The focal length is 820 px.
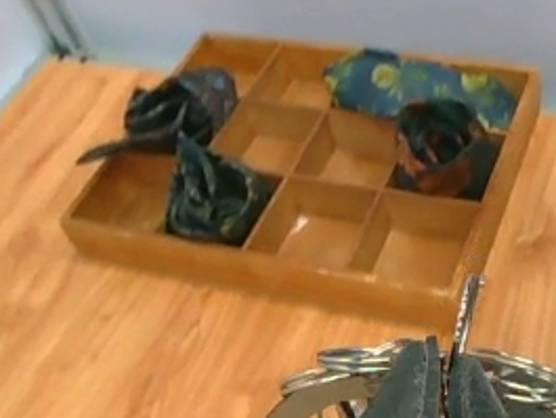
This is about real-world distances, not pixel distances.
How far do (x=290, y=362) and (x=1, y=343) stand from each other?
0.248 m

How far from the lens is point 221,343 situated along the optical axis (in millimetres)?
658

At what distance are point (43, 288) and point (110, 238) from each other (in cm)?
8.3

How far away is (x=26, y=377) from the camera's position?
26.99 inches

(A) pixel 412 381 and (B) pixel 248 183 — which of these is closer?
(A) pixel 412 381

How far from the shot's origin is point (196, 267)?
69.1 centimetres

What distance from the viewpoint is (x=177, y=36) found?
96.8 cm

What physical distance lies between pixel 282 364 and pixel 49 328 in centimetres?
20.7

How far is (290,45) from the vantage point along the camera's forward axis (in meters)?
0.827

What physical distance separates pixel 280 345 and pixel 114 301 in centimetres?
15.7

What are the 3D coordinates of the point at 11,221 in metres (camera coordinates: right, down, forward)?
(-0.240, 0.013, 0.819)

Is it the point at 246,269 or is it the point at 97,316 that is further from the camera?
the point at 97,316

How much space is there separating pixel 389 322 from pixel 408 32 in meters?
0.333

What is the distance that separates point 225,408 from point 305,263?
4.81 inches

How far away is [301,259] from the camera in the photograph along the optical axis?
694mm

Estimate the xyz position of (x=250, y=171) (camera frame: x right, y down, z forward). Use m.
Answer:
(-0.020, -0.030, 0.684)

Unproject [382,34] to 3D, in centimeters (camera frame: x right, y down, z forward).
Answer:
(10.8, -17.7, 84.3)

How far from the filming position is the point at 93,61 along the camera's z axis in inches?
38.31

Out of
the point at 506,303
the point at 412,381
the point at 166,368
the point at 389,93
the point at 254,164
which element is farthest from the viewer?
the point at 254,164

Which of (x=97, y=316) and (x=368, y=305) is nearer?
(x=368, y=305)

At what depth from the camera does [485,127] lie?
2.234ft

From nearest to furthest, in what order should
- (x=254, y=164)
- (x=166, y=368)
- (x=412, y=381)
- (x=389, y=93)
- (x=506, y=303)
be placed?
(x=412, y=381) → (x=506, y=303) → (x=166, y=368) → (x=389, y=93) → (x=254, y=164)

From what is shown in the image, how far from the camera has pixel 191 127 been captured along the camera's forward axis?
743 mm
